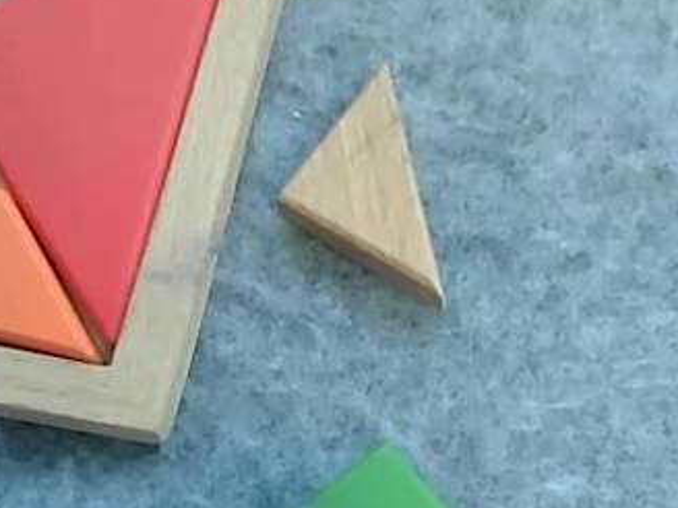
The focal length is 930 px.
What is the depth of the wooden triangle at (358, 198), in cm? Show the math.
Real span: about 2.3 cm
Endpoints: (289, 216), (415, 185)
Span in the image = sqrt((415 - 289)^2 + (216 - 185)^2) = 130 px
Distance from the camera = focal length * real span / span in the image = 930 * 2.3 / 130 = 16.5 cm
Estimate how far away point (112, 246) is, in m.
0.154
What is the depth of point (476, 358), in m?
0.162
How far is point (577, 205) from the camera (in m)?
0.172
